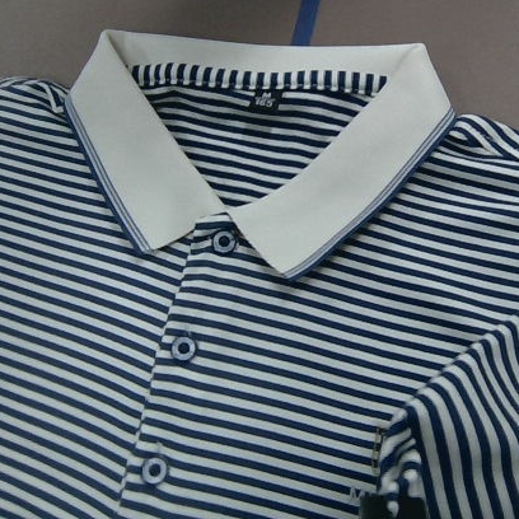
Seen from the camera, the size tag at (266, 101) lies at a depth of 28.2 centimeters.
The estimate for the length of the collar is 16.1 centimeters.
